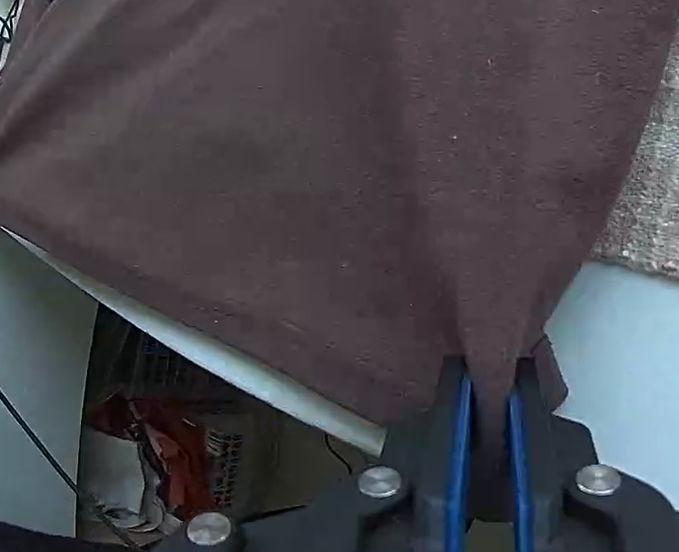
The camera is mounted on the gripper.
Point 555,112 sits 12.7 cm from the camera.
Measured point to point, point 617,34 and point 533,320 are 7.9 cm apart.
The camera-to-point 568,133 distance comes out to 12.5 cm.
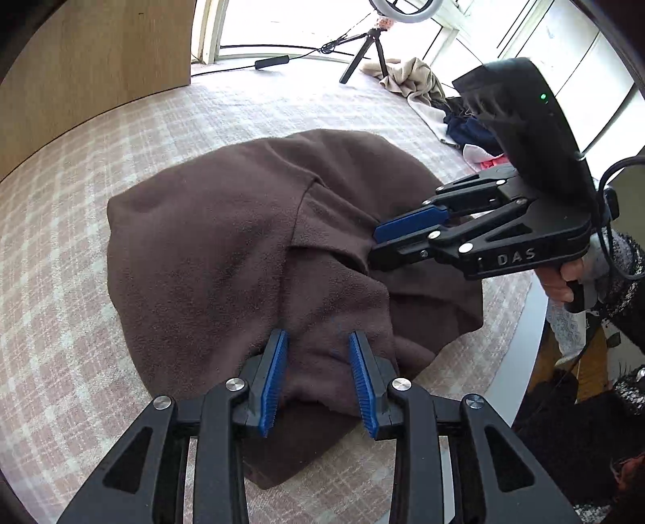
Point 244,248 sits 11.8 cm from the camera.
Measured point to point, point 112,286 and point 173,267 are 4.6 cm apart.
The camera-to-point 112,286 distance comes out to 10.3 cm.
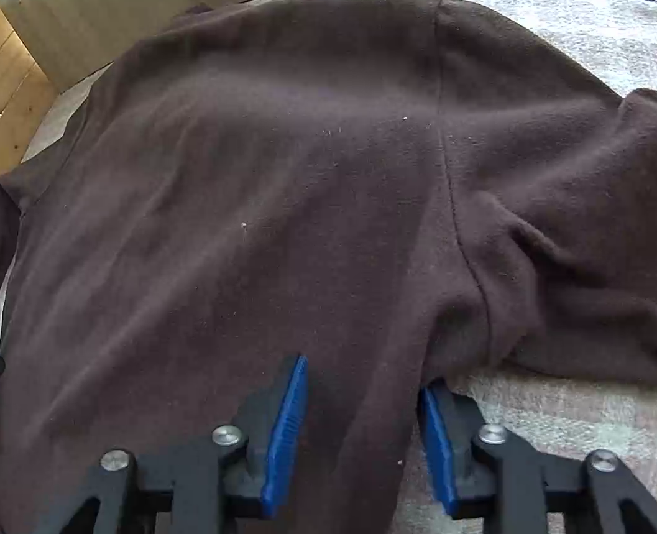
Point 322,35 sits 16.7 cm from the camera.
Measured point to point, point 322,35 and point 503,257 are 14.2 cm apart.
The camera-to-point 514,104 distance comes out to 12.2 cm.
